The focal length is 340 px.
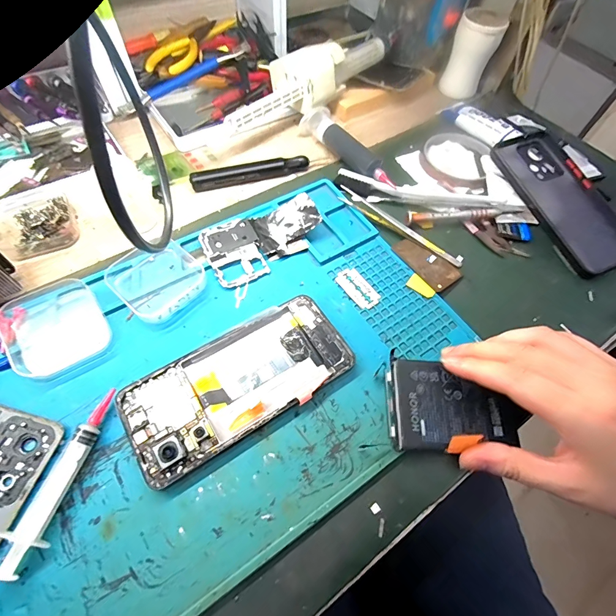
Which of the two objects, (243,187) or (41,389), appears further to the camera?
(243,187)

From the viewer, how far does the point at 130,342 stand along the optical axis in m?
0.263

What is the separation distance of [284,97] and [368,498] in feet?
1.244

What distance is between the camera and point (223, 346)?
10.28 inches

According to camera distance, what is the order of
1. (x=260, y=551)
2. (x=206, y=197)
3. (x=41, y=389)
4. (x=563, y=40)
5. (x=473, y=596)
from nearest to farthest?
(x=260, y=551) < (x=41, y=389) < (x=206, y=197) < (x=473, y=596) < (x=563, y=40)

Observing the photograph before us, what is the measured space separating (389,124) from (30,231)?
0.398 meters

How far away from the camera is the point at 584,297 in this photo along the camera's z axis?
31.1cm

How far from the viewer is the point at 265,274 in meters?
0.300

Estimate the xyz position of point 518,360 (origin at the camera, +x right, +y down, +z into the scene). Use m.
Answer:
(0.135, 0.034, 0.221)

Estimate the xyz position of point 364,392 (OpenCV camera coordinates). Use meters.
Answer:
(0.042, 0.063, 0.254)

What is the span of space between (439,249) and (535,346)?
0.423 feet

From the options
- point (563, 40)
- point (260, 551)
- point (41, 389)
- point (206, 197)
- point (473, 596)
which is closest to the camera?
point (260, 551)

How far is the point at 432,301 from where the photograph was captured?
0.298 m

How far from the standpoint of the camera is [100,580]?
0.192m

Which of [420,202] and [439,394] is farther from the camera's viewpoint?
[420,202]

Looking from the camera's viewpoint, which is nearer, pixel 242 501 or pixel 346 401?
pixel 242 501

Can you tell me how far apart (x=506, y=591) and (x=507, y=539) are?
5.6cm

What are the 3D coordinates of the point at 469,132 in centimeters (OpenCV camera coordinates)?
(18.9, -20.6, 40.4)

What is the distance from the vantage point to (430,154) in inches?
15.59

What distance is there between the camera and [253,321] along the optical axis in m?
0.268

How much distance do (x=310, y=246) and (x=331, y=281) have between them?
0.132ft

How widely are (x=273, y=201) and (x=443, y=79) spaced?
318 millimetres

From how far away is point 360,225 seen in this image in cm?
33.4
